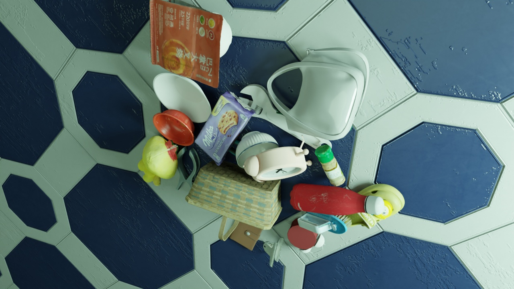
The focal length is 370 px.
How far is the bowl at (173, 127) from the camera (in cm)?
103.4
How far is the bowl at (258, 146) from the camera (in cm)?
97.0
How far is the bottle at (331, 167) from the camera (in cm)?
93.5
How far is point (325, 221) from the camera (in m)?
0.94
